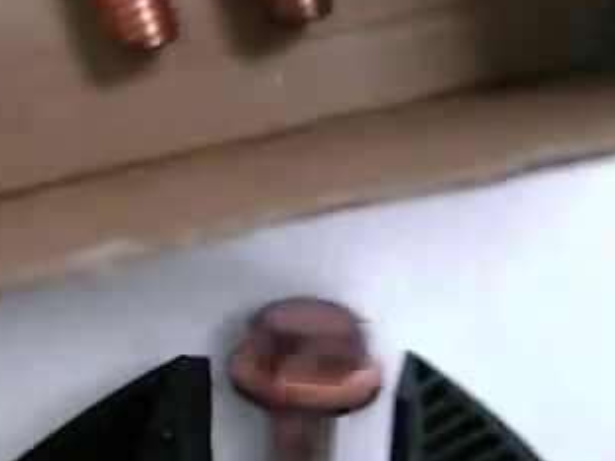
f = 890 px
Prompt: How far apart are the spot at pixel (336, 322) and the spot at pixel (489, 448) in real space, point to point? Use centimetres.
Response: approx. 2.5 centimetres

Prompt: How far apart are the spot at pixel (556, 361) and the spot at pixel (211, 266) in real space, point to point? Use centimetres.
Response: approx. 5.2 centimetres

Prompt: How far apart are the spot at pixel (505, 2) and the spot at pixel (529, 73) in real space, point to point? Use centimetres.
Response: approx. 1.0 centimetres

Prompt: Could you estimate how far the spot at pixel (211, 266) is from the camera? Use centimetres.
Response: approx. 12.3 centimetres

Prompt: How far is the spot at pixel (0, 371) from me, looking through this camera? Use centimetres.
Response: approx. 12.4 centimetres

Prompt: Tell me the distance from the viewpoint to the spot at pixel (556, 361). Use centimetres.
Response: approx. 13.1 centimetres

